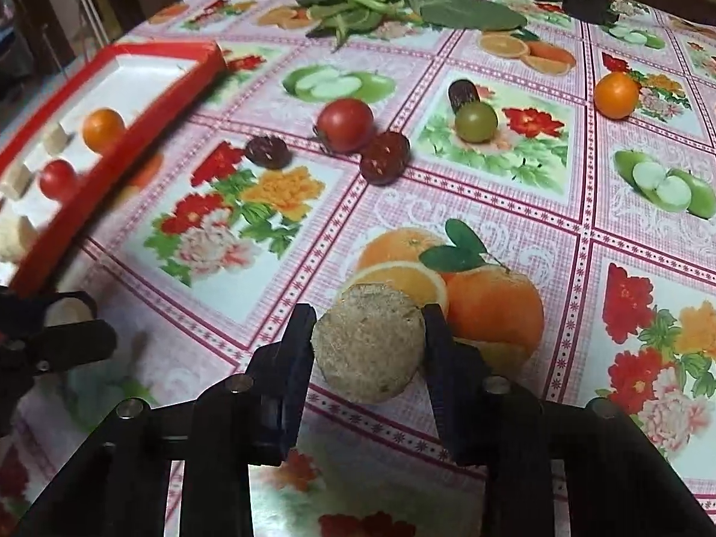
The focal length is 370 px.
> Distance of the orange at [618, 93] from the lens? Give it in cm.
19.6 centimeters.
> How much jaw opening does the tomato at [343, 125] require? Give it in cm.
3.2 centimeters.
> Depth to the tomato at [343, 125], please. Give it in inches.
7.6 inches.
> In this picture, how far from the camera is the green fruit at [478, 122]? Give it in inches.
7.6 inches.
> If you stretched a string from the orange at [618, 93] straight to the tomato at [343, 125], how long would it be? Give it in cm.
18.6 centimeters.
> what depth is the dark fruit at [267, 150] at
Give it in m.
0.201 meters.
